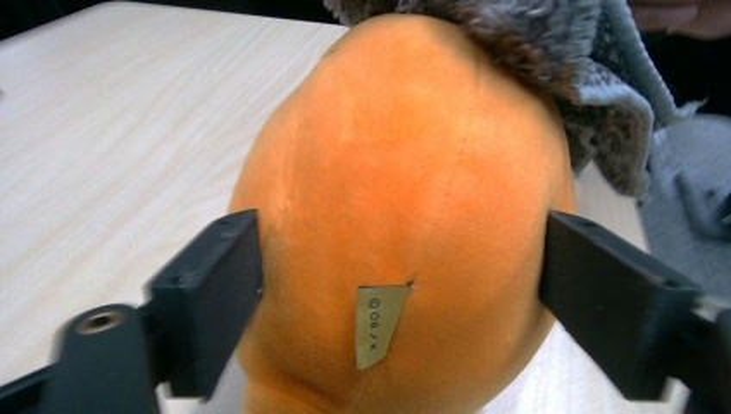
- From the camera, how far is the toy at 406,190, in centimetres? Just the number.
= 7.6
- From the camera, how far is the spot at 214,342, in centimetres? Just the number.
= 6.6
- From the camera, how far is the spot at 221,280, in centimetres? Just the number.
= 6.7
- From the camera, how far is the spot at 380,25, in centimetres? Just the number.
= 9.1
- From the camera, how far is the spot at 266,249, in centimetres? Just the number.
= 8.7
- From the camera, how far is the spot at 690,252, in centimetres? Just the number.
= 100.0
